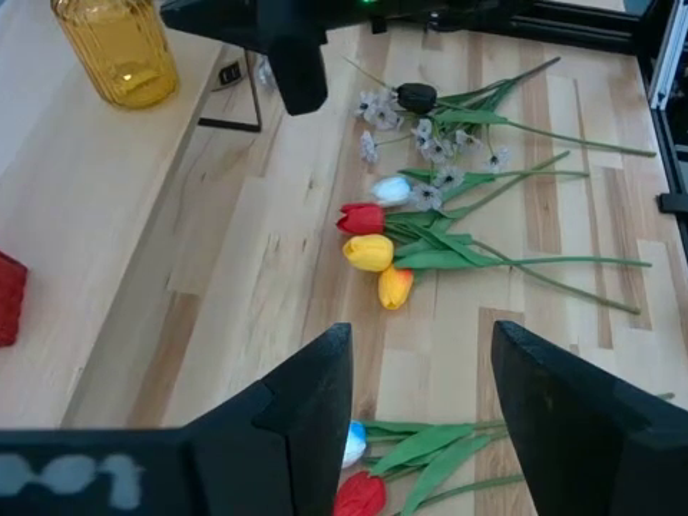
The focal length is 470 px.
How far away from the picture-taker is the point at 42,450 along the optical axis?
0.037 metres

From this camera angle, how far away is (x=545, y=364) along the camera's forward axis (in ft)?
0.254

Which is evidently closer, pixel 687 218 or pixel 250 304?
pixel 250 304

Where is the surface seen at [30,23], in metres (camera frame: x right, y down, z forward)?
(-0.264, -0.199, 0.417)

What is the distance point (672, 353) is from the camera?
424 mm

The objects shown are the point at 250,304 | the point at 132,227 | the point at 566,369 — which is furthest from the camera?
the point at 250,304

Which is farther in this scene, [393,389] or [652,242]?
[652,242]

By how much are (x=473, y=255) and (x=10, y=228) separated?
0.370m

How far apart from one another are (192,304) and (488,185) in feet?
1.118

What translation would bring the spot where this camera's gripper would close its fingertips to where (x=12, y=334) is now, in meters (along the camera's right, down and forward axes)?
(-0.205, 0.023, 0.167)

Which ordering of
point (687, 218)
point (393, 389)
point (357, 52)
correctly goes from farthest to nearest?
point (357, 52)
point (687, 218)
point (393, 389)

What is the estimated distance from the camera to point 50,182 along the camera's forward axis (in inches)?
13.10

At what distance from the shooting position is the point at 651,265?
47.4cm

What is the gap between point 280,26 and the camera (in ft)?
0.801

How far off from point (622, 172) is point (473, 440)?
38.1 centimetres

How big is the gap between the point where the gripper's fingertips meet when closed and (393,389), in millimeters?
317

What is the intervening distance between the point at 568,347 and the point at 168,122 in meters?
0.400

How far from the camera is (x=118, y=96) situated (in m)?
0.360

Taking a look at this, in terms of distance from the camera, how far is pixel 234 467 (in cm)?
4.3

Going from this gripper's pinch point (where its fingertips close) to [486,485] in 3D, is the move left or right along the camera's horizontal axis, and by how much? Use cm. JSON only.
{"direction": "right", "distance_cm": 9.7}

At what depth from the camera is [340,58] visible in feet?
2.073

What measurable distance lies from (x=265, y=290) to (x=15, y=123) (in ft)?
0.757

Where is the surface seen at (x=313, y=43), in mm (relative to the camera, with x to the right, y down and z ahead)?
(-16, -116, 254)

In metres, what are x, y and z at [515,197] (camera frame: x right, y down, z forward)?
(0.197, -0.070, 0.517)

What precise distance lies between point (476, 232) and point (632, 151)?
25.7 cm

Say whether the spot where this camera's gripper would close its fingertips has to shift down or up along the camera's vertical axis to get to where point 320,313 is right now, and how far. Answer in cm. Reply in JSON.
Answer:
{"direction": "down", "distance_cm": 3.2}
